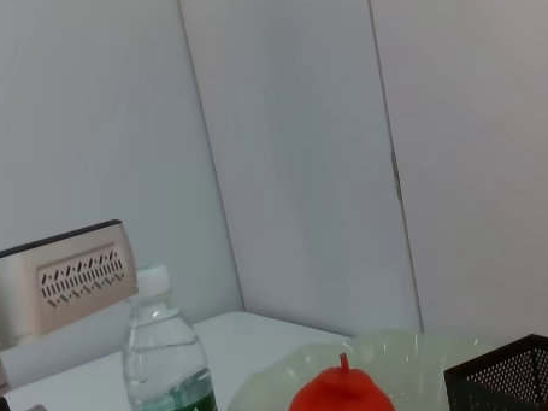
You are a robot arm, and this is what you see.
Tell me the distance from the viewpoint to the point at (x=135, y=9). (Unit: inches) 39.7 inches
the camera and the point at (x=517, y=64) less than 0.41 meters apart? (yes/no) No
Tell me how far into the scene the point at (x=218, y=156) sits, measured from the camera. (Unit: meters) 1.050 meters
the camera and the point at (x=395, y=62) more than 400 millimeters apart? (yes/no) Yes
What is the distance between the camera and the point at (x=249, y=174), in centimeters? 98.2 centimeters
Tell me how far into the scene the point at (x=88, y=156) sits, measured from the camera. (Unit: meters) 0.978 meters
